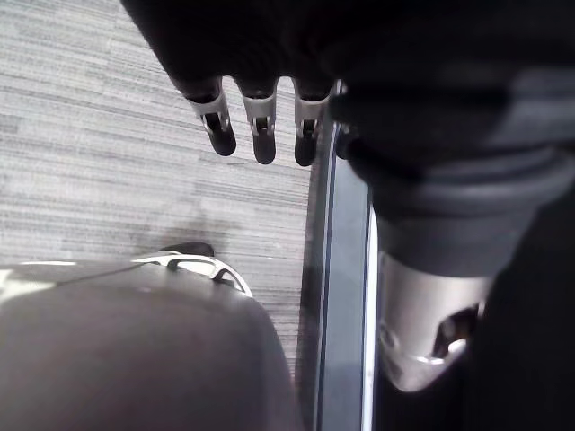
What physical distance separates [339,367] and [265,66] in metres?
0.521

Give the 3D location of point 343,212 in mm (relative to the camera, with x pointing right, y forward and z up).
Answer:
(93, 536, 21)

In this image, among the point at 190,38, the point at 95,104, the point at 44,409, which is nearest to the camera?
the point at 190,38

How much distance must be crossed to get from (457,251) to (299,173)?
611 millimetres

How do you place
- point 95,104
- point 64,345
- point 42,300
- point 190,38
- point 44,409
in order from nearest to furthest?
point 190,38, point 44,409, point 64,345, point 42,300, point 95,104

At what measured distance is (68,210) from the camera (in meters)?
0.528

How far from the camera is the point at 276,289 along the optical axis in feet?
2.029

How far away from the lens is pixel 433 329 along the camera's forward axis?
89 mm

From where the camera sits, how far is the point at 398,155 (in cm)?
6.5

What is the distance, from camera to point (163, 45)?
0.080 meters

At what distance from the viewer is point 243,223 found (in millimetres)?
615

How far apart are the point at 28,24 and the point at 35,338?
73.9 centimetres

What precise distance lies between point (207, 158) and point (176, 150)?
66mm

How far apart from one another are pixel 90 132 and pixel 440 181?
68.4 cm

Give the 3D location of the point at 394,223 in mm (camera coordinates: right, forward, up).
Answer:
(27, 75, 0)

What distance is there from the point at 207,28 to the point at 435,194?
0.233 feet

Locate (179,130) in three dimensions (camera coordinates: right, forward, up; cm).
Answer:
(-25.5, 59.6, 20.2)

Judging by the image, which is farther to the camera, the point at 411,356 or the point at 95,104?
the point at 95,104

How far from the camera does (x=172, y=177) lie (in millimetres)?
583

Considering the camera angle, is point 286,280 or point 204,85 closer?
point 204,85

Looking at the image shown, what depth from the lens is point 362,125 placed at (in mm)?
66

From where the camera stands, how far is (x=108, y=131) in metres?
0.559

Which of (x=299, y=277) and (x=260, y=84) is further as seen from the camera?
(x=299, y=277)
